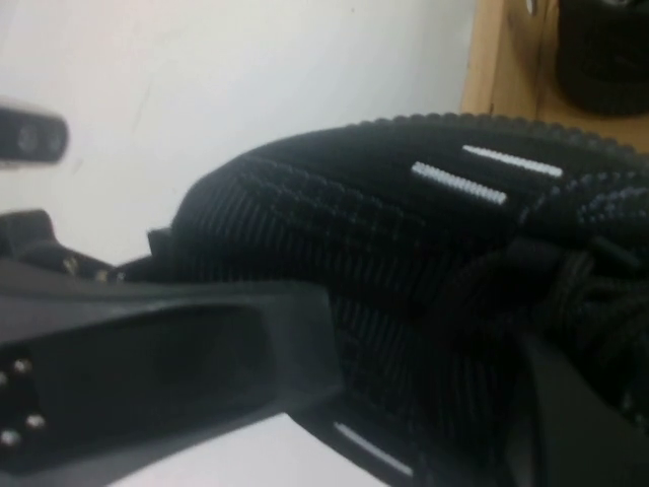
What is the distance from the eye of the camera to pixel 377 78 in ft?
1.719

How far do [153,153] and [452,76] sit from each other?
0.323 meters

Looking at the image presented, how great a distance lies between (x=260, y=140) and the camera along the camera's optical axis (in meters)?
0.572

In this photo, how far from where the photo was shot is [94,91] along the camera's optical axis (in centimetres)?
73.8

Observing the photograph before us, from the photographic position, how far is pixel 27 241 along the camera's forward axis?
6.87 inches

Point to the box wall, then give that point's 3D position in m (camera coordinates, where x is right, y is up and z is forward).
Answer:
(497, 61), at (0.099, 0.103, 0.336)

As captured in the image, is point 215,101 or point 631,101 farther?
point 215,101

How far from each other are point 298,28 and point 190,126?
0.481 ft

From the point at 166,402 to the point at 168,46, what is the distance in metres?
0.634

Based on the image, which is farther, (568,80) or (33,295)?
(568,80)

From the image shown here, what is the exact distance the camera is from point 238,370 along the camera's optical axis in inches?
5.10

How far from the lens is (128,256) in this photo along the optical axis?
2.008ft

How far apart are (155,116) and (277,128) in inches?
6.77

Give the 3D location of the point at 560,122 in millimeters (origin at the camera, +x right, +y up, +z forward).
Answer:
(167, 88, 421)

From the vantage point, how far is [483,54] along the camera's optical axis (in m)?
0.338

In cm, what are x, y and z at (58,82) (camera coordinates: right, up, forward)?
(-32.9, 21.4, 78.7)

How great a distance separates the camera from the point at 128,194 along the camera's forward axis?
2.112ft

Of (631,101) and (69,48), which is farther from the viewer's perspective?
(69,48)
